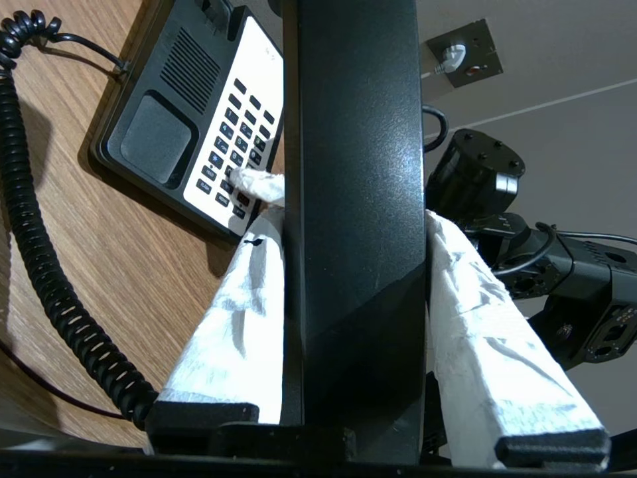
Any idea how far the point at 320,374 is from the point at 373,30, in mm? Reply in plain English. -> About 80 mm apart.
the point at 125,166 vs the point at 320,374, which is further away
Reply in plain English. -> The more distant is the point at 125,166.
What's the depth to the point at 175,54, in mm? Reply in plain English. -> The point at 175,54 sits about 336 mm away.
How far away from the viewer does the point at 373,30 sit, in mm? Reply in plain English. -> That's 102 mm.
